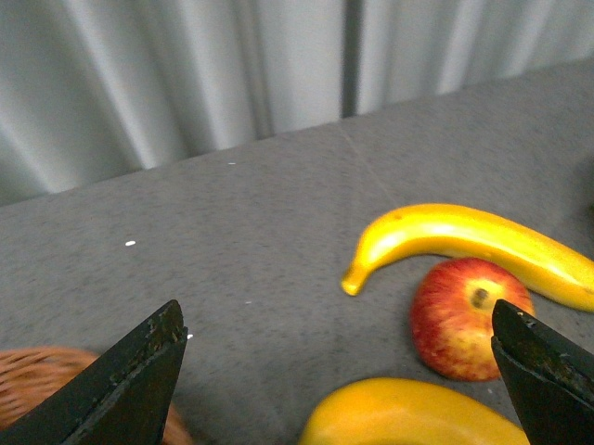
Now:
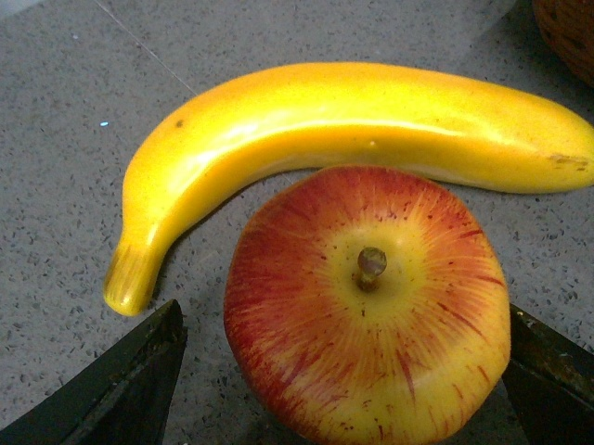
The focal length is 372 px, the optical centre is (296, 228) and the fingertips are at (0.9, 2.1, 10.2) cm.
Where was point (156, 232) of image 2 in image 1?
[372, 261]
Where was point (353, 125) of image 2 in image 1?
[482, 242]
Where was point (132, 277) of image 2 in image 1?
[357, 277]
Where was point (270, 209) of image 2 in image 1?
[445, 264]
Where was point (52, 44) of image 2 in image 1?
[319, 152]
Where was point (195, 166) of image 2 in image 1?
[401, 238]
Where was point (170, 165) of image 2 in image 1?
[389, 234]
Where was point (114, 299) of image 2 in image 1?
[347, 284]
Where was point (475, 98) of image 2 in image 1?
[550, 248]
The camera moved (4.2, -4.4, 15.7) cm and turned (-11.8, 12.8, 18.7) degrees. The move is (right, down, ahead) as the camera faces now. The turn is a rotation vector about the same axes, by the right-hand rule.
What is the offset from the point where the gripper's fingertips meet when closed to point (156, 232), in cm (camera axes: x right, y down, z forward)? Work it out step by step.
Match in image 1: (372, 261)
Lens distortion: small
With the camera's turn undone = (372, 261) rotated by (11.8, -12.8, -18.7) degrees = (283, 173)
Shift in x = 283 - 156 = 127 px
Pixels from centre = 283 - 296 = -13 px
Depth = (focal length * move right - pixels from centre * move ahead) / shift = (372 * 4.2 - (-13) * 15.7) / 127 = (1562.4 - (-204.1)) / 127 = 1766.5 / 127 = 13.9 cm
Right of the camera = (x - centre x) * depth / focal length = (156 - 296) * 13.9 / 372 = -5.2 cm
Down from the camera = (y - centre y) * depth / focal length = (232 - 228) * 13.9 / 372 = 0.1 cm
Offset = (right, down, depth) - fingertips = (-5.2, 0.1, 13.9) - (0.9, 2.1, 10.2) = (-6.1, -2.0, 3.7) cm
If I closed now, would that point be between the fingertips? no
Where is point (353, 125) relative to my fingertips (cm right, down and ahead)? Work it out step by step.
Match in image 1: (482, 242)
Lens distortion: small, but the point shifts too little to triangulate reliably
Depth by eye: about 13.5 cm
Right of the camera = (x - centre x) * depth / focal length = (353 - 296) * 13.5 / 372 = 2.1 cm
Down from the camera = (y - centre y) * depth / focal length = (125 - 228) * 13.5 / 372 = -3.7 cm
Offset = (right, down, depth) - fingertips = (2.1, -3.7, 13.5) - (0.9, 2.1, 10.2) = (1.2, -5.8, 3.3) cm
If I closed now, would that point be between the fingertips? no
